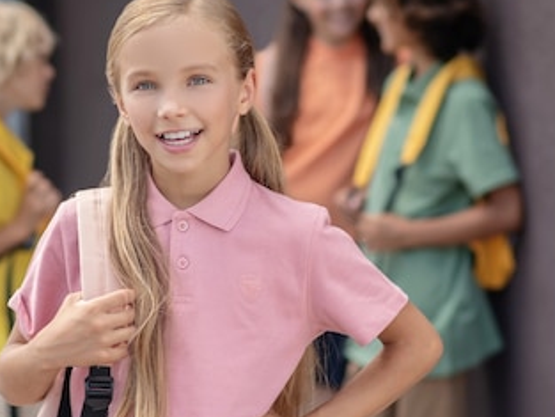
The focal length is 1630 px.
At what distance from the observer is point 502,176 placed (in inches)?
141

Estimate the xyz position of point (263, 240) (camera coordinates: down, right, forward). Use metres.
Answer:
(0.04, -0.02, 2.12)

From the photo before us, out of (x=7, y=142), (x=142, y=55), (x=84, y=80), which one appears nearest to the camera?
(x=142, y=55)

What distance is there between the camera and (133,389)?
2.09m

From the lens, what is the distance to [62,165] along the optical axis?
7.24 meters

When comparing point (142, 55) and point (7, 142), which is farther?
point (7, 142)

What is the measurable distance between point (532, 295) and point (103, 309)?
6.00ft

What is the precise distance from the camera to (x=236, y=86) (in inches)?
83.9

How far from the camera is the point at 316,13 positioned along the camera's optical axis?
4062mm

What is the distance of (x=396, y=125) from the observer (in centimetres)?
372

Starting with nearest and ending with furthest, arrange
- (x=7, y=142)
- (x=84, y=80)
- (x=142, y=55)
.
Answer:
(x=142, y=55) < (x=7, y=142) < (x=84, y=80)

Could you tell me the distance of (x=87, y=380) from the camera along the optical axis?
2117mm

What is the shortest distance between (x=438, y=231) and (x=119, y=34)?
161 cm

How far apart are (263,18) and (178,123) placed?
3.01 m

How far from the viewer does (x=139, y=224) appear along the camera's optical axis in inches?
83.6

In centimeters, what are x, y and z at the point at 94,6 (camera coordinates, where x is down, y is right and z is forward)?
(-83, -75, 665)

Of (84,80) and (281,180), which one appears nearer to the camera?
(281,180)

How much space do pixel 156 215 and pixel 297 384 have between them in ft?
1.02

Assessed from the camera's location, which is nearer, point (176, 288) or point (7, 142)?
point (176, 288)

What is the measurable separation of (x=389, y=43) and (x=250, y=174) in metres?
1.53

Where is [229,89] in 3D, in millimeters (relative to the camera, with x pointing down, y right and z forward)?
(-154, -62, 2110)

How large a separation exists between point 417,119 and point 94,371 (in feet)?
5.53

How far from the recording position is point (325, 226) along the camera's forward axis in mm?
2159
